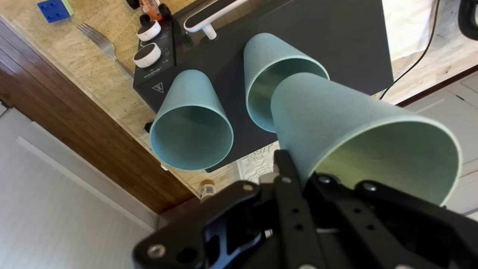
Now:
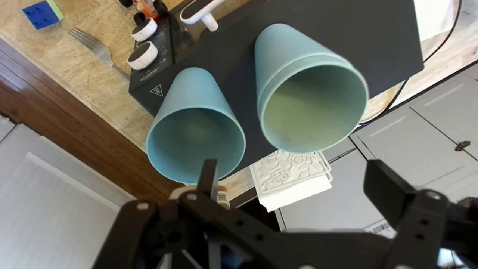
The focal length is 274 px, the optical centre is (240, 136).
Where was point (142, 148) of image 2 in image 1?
[138, 139]
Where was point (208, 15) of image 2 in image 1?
[208, 25]
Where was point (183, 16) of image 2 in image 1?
[187, 25]
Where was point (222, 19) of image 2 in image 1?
[220, 29]
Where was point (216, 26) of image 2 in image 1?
[215, 35]
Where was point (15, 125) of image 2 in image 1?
[7, 109]
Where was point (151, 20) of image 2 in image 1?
[156, 22]
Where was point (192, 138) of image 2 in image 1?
[187, 131]
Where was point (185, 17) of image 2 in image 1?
[188, 26]
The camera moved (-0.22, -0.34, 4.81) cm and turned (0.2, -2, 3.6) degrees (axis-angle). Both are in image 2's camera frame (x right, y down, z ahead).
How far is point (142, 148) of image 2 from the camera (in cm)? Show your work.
Same point in image 1: (138, 139)
Lens distortion: small
Corrected for the turn = (138, 139) rotated by (-0.2, 2, -3.6) degrees = (149, 146)
Parallax in x = 149 - 142 = 7 px, too small to triangulate
Depth by eye ≈ 64.7 cm
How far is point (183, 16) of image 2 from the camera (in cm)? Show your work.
Same point in image 1: (187, 25)
Lens distortion: small
Corrected for the turn = (187, 25) rotated by (-0.2, 2, -3.6) degrees = (190, 30)
Parallax in y = 30 - 16 = 14 px
Pixels from centre = 30 - 136 = -106 px
Depth = (focal length * move down - pixels from centre * move ahead) / parallax = (274 * (-0.34) - (-106) * 4.81) / 14 = (-93.16 - (-509.86)) / 14 = 416.7 / 14 = 29.8 cm
